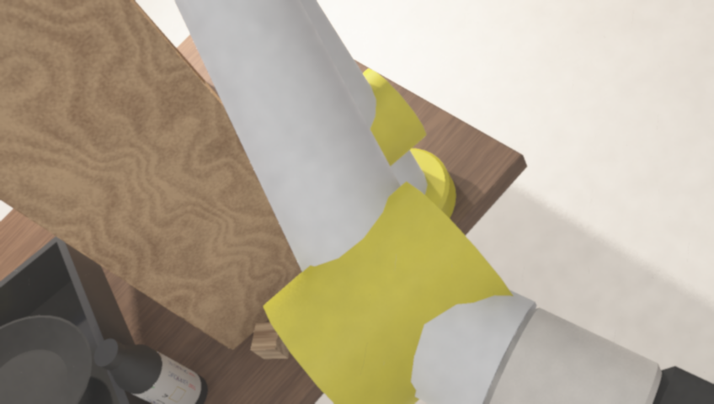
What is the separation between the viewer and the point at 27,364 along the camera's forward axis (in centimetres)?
93.5

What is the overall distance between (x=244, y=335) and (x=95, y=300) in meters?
0.213

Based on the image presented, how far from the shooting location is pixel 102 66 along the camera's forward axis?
57.6 centimetres

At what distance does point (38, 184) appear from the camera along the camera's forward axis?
0.607 meters

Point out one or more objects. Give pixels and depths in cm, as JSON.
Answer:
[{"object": "bottle", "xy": [151, 374], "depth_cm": 77.8}]

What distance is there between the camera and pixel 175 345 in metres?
0.920

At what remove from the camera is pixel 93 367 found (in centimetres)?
95.1

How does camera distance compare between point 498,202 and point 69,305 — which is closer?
point 69,305

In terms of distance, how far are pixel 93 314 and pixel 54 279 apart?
0.172 m

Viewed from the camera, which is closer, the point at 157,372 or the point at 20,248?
the point at 157,372

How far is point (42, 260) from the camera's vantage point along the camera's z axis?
1003 millimetres

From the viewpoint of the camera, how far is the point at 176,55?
23.88 inches

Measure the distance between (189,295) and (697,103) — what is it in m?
1.201

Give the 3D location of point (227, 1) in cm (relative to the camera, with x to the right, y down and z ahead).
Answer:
(-7.6, -11.9, 42.9)

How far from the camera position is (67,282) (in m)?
1.049

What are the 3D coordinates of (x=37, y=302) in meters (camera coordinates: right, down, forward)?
(-0.460, 0.145, 1.043)

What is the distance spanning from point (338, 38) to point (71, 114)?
24.5 cm

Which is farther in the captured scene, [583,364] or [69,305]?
[69,305]
